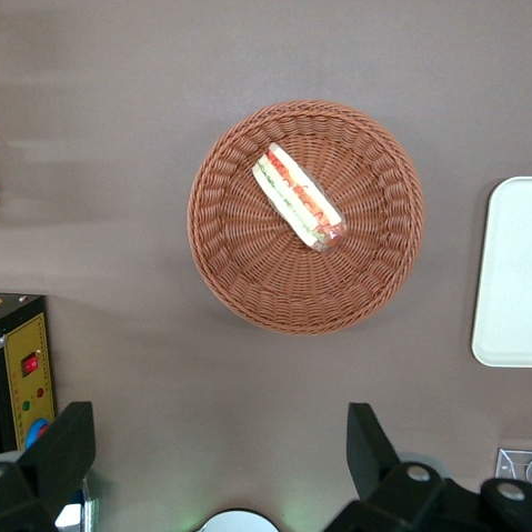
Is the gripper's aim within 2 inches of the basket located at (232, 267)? yes
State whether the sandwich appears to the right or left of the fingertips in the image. right
